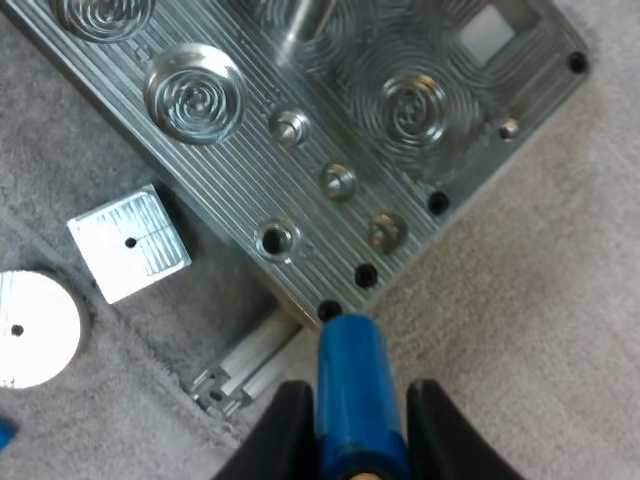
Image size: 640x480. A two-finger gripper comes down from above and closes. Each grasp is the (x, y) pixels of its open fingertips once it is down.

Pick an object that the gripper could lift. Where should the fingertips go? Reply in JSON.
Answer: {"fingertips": [[71, 274], [196, 215]]}

